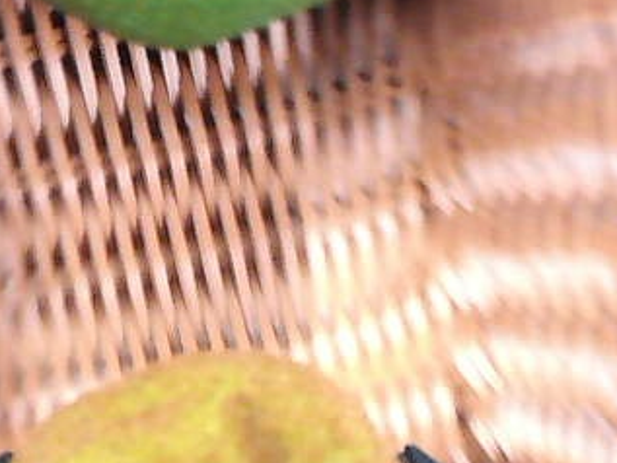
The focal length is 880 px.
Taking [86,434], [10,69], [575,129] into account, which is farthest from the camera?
[10,69]

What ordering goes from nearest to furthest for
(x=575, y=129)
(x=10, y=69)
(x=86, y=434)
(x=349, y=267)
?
(x=86, y=434)
(x=575, y=129)
(x=10, y=69)
(x=349, y=267)

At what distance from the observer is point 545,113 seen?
149mm

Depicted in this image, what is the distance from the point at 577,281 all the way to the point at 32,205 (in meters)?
0.102

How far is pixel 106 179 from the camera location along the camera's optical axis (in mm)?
173

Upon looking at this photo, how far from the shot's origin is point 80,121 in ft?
0.555

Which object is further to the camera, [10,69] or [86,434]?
[10,69]

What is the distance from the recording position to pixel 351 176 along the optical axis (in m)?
0.182

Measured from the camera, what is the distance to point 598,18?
5.35 inches

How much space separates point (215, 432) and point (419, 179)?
0.325ft

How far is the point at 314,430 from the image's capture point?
0.315ft

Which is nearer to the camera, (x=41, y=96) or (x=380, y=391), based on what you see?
(x=41, y=96)

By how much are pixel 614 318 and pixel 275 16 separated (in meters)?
0.073

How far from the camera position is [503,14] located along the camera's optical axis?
5.95 inches

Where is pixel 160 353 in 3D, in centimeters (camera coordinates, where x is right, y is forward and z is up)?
(-3.1, 18.2, -2.6)

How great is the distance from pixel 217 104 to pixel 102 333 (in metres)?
0.053

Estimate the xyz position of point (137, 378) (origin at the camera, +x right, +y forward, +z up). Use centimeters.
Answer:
(-2.0, 10.2, -1.7)

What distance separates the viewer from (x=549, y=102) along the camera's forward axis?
0.148 metres

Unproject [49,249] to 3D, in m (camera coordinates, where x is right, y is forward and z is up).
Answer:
(-0.052, 0.174, -0.004)

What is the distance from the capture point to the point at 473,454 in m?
0.194

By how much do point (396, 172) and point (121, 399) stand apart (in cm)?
9.8

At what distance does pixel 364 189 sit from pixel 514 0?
5.0cm
